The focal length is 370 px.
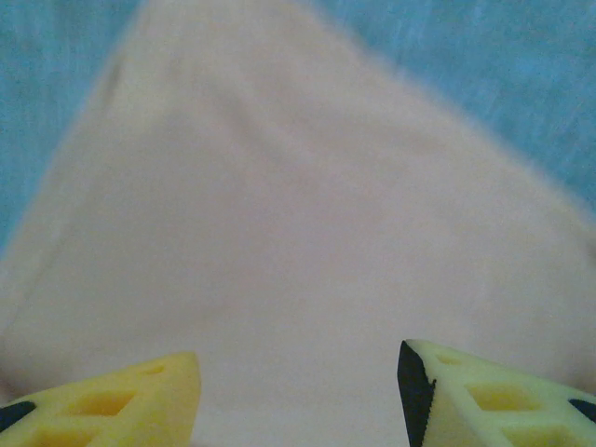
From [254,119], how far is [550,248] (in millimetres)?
247

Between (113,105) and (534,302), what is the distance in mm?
315

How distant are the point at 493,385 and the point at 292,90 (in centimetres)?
18.6

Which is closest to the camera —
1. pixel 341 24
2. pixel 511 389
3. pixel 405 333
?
pixel 511 389

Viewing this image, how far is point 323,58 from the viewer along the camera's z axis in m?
0.218

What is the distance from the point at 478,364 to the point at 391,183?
175 mm

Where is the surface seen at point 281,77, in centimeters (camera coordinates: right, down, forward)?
(-0.7, -8.5, 21.1)

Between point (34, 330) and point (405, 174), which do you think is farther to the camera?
point (405, 174)

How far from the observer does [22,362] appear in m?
0.176

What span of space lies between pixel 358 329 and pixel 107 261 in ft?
0.495

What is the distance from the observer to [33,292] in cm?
17.6

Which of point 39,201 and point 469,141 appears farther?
point 469,141

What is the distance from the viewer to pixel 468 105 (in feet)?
0.830

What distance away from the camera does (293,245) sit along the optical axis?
0.216 m

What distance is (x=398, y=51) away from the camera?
234 mm

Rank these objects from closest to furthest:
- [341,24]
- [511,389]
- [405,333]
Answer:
[511,389], [341,24], [405,333]

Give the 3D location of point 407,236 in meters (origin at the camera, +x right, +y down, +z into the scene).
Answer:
(0.075, 0.008, 0.241)

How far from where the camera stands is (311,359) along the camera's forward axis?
0.222m

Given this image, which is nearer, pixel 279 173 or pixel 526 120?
pixel 279 173

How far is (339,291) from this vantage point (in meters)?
0.227

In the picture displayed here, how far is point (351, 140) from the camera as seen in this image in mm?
226

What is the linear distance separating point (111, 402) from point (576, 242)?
345 millimetres

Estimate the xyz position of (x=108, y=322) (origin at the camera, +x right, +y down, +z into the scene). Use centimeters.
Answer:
(-9.5, 5.0, 18.7)
